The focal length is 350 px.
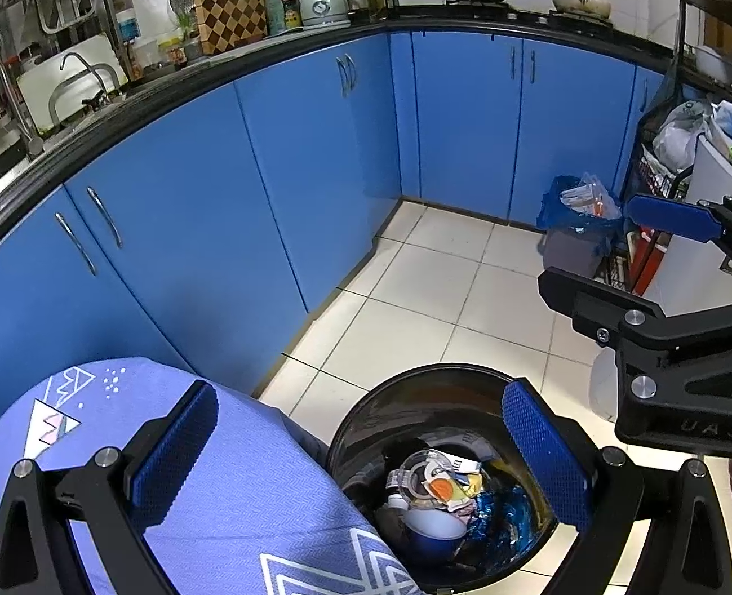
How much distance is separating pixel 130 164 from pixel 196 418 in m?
0.515

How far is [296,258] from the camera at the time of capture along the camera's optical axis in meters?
0.901

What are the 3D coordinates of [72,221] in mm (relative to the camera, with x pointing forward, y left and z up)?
(352, 413, 105)

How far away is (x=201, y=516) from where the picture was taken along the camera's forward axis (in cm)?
19.0

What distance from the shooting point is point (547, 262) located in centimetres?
109.6

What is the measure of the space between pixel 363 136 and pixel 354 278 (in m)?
0.480

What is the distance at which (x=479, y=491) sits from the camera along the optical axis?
0.417m

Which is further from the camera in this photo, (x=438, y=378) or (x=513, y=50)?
(x=513, y=50)

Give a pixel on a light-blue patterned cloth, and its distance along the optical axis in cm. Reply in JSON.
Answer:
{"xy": [192, 492], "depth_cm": 20.3}

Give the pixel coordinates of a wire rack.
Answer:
(660, 165)

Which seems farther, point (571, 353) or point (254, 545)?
point (571, 353)

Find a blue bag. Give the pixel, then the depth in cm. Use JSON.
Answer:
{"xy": [578, 221], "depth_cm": 88.1}

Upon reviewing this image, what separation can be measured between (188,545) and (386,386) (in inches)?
8.99

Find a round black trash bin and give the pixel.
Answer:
(355, 435)

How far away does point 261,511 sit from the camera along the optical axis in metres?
0.194

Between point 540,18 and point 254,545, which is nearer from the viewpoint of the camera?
point 254,545

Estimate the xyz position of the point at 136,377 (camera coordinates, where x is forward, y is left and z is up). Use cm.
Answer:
(27.6, 22.1, -7.9)

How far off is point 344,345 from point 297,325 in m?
0.151

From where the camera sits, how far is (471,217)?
136.4cm

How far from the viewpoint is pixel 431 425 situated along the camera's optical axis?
1.473 feet

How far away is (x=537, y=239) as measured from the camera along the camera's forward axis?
123.0 cm
